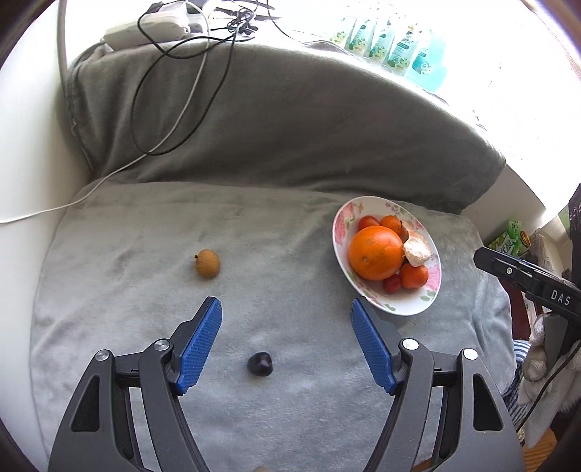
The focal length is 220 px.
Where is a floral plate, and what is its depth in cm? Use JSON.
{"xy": [404, 302], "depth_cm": 24.4}
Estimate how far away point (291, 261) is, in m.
0.262
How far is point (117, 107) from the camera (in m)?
0.194
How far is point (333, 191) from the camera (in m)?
0.363
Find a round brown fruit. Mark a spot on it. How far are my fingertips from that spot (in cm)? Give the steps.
Where the fingertips would meet: pixel (285, 300), depth ≈ 13.1 cm
Round brown fruit: pixel (206, 259), depth ≈ 22.1 cm
Ahead = object depth − fingertip depth = 22.1 − 13.1 = 9.0 cm
Right of the fingertips ≈ -8.2 cm
Down from the fingertips ≈ -1.6 cm
Total distance = √(ahead² + right² + down²) = √(9.0² + (-8.2)² + (-1.6)²) = 12.3 cm
